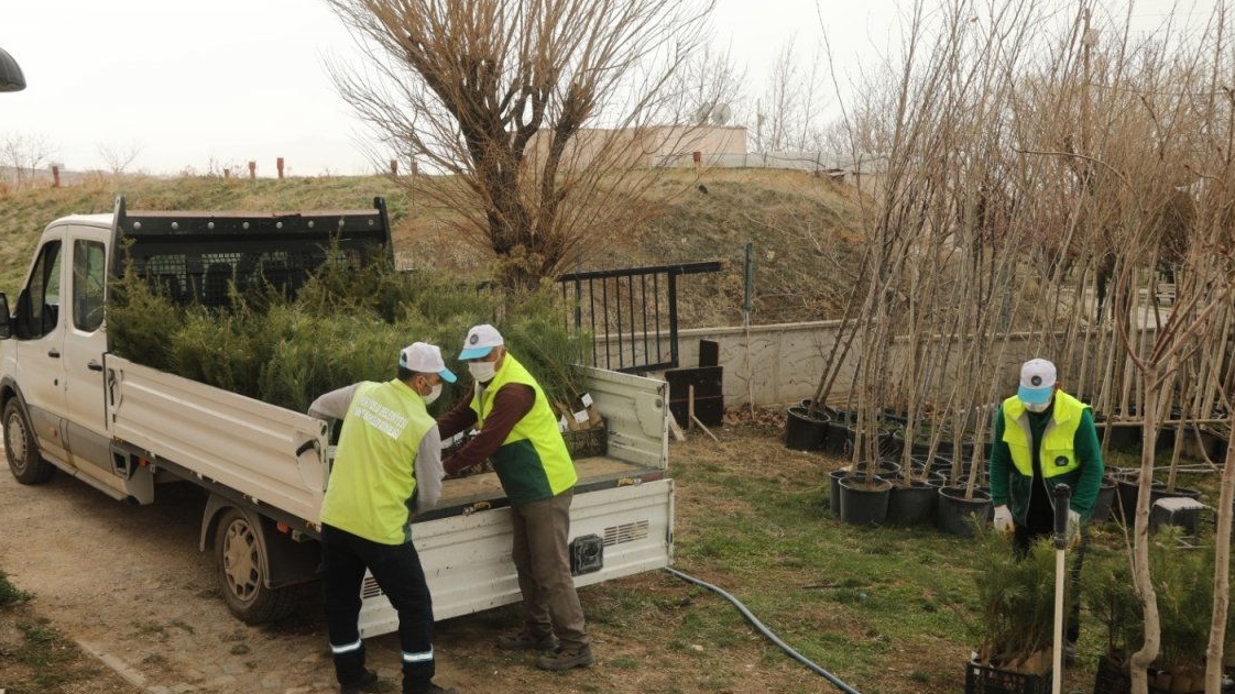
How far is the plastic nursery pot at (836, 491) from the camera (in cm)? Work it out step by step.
Opposite edges: (840, 468), (833, 515)
Actual size ≈ 37.8 cm
Apparent size = √((840 − 833)² + (515 − 468)²) = 48 px
Focal length ≈ 1150 px
Distance = focal length × actual size / apparent size = 1150 × 37.8 / 48 = 905.6 cm
